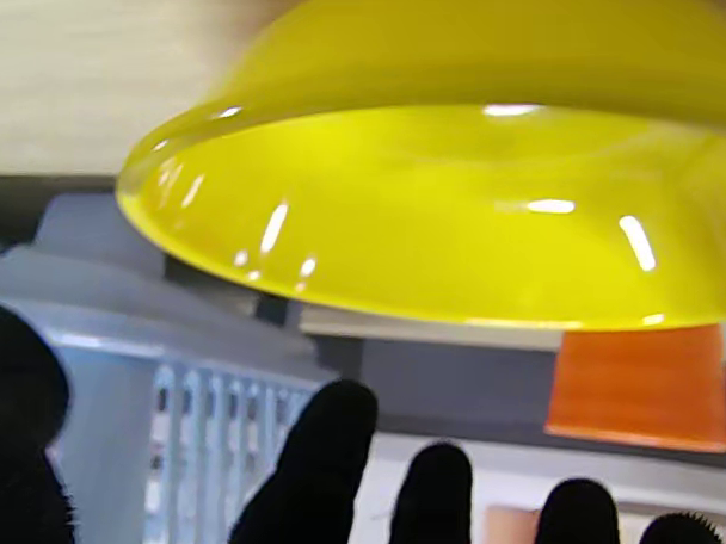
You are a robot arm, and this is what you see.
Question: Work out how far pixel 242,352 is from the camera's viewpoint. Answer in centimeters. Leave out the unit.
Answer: 31.6

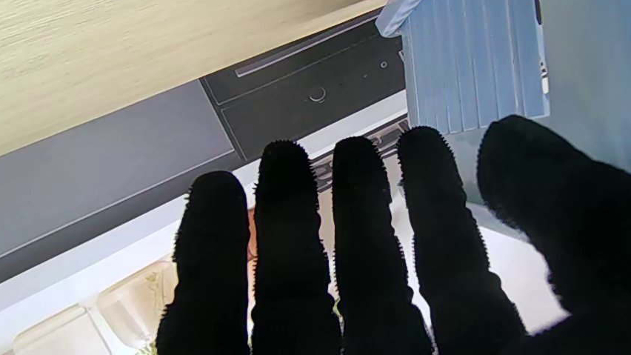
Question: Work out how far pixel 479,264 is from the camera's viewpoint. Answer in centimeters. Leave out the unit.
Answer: 9.7

